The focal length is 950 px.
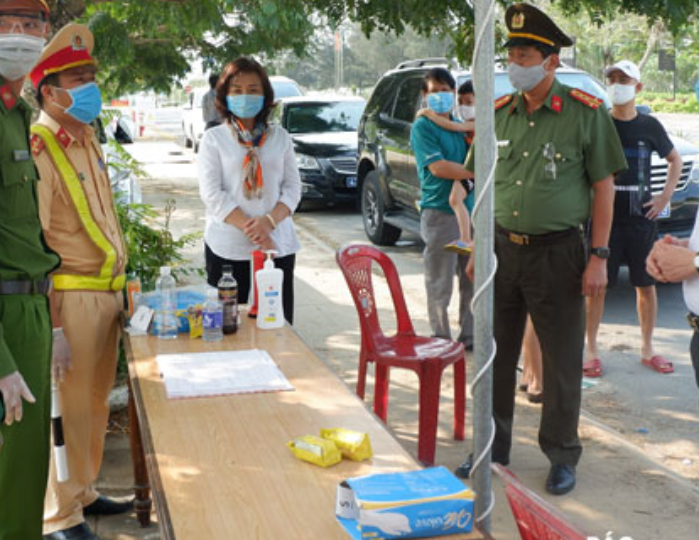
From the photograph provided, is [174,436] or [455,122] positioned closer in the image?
[174,436]

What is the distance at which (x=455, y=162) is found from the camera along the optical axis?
280 inches

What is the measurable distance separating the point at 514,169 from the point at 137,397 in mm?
2399

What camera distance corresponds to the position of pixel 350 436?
2.73 m

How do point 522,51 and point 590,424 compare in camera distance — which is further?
point 590,424

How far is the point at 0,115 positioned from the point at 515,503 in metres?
2.06

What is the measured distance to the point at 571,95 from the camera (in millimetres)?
4705

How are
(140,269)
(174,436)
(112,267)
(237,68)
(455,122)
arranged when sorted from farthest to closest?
1. (455,122)
2. (140,269)
3. (237,68)
4. (112,267)
5. (174,436)

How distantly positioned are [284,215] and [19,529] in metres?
2.52

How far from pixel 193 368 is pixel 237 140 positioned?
2114 millimetres

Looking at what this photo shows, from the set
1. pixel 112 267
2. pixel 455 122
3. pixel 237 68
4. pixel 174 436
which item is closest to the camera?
pixel 174 436

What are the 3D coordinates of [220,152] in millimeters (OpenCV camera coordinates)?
(-719, -654, 5305)

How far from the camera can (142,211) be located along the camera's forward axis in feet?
21.8

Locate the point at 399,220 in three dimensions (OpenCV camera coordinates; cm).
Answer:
(57, -57, 1088)

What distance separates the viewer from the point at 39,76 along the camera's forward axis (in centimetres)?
392

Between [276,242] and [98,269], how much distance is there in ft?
4.91

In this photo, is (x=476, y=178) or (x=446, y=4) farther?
(x=446, y=4)

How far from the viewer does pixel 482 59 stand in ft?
9.40

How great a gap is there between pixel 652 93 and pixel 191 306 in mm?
54792

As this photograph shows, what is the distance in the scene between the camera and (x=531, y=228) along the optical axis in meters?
4.72

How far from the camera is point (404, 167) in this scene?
10.5m

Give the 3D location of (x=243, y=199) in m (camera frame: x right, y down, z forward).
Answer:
(-0.59, -0.39, 5.31)

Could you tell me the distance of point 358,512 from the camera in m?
2.21
